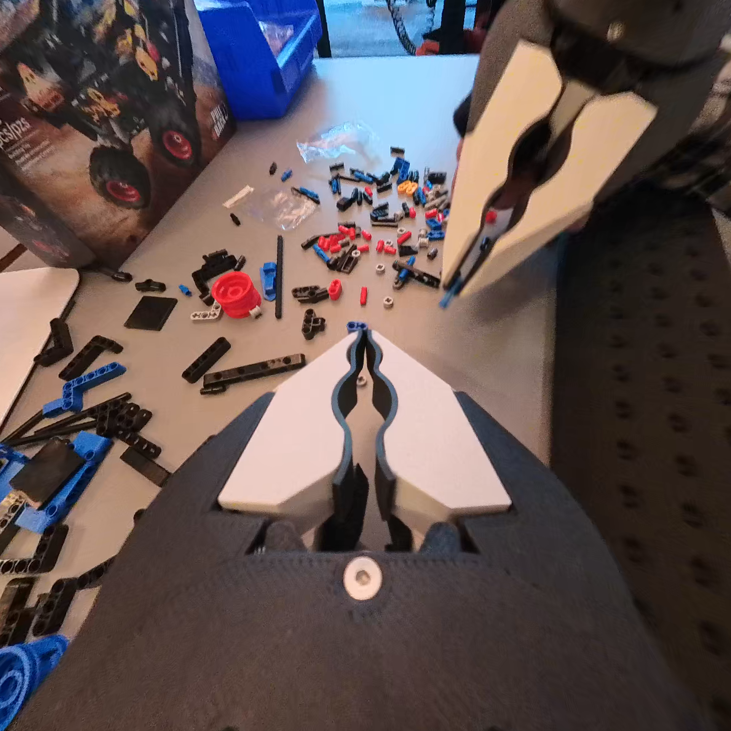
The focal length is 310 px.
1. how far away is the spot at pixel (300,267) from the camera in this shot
approx. 26 centimetres
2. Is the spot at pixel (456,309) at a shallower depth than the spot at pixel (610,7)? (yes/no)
no
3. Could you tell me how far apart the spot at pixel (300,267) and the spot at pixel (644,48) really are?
approx. 22 centimetres
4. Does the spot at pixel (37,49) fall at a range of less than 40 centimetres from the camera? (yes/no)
yes
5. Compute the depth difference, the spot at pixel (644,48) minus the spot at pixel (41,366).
approx. -12 centimetres
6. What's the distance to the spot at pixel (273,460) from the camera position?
approx. 7 centimetres
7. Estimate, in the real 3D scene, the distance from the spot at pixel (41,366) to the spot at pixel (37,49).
approx. 22 centimetres
